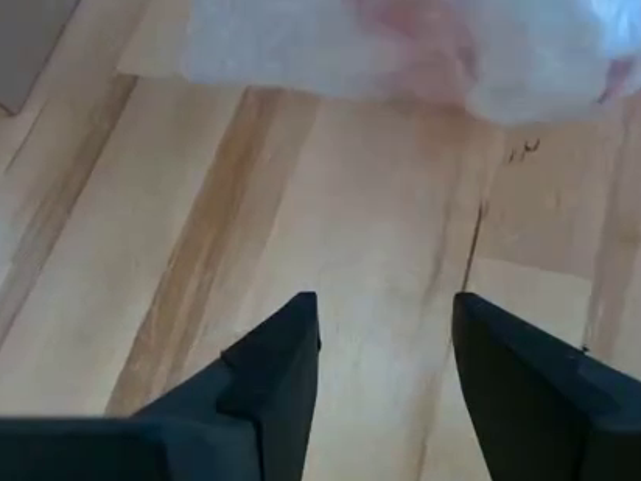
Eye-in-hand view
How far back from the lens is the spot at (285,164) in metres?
It's about 0.240 meters away.

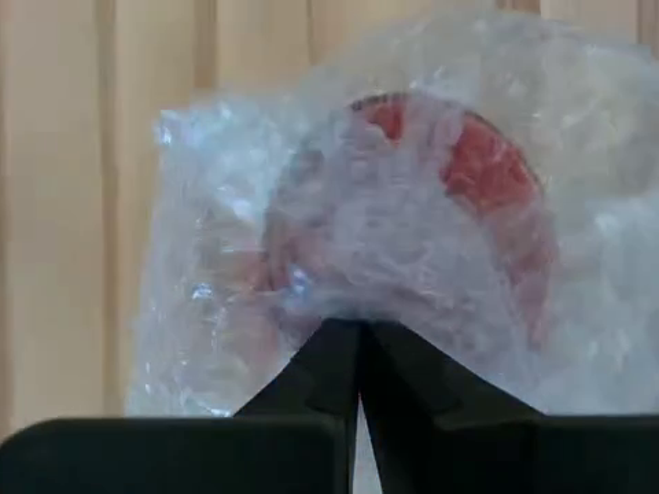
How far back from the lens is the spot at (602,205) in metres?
It's about 0.259 meters away.

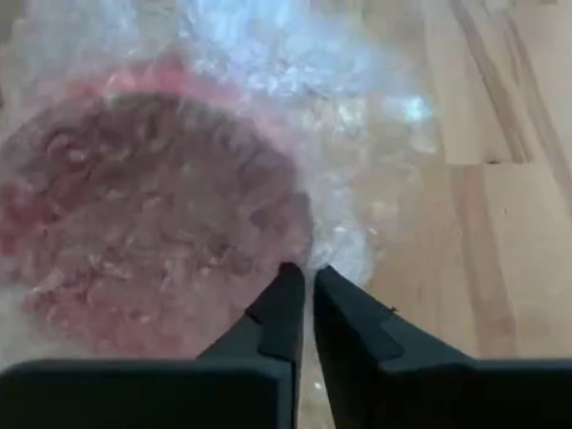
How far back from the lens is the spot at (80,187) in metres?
It's about 0.109 meters away.

